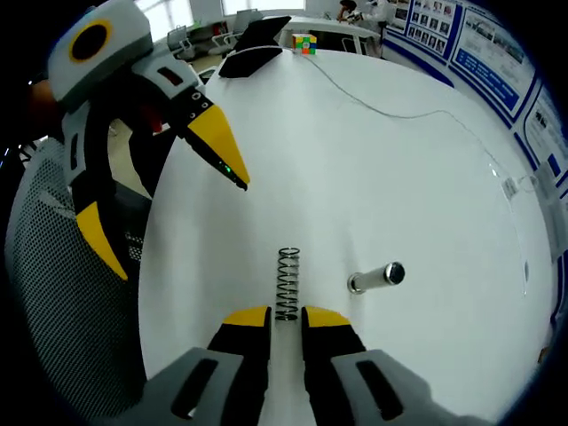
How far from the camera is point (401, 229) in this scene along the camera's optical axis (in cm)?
14.6

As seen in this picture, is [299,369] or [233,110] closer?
[299,369]

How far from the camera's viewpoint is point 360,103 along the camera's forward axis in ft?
0.76

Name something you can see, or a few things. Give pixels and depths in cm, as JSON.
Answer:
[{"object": "spring", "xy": [286, 282], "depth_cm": 12.9}, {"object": "pin", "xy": [377, 278], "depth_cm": 8.4}]

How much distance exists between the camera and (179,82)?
0.07 meters

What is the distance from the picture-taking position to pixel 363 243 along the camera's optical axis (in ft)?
0.47

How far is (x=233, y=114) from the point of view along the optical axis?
21.9cm

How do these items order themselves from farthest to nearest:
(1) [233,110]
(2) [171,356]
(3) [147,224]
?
(1) [233,110] → (3) [147,224] → (2) [171,356]

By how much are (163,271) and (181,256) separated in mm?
24

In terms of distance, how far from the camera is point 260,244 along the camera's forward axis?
0.472 ft

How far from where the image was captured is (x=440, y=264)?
0.425 ft

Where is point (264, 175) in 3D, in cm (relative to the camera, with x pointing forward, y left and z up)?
(17.2, 2.1, 4.1)

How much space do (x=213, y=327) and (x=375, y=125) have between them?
284 millimetres

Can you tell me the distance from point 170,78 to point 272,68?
1.049 feet

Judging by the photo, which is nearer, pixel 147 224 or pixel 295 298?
pixel 295 298

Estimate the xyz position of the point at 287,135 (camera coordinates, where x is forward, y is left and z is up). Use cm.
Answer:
(19.5, -0.1, 9.4)

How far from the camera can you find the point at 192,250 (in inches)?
5.60

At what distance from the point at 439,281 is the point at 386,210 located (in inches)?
3.48
